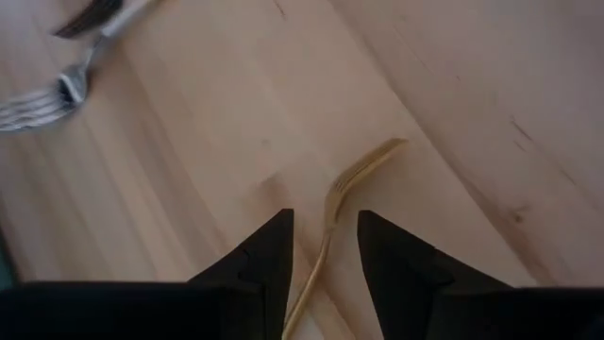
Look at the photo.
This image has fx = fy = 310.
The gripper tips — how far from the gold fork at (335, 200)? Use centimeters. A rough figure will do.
approx 4 centimetres
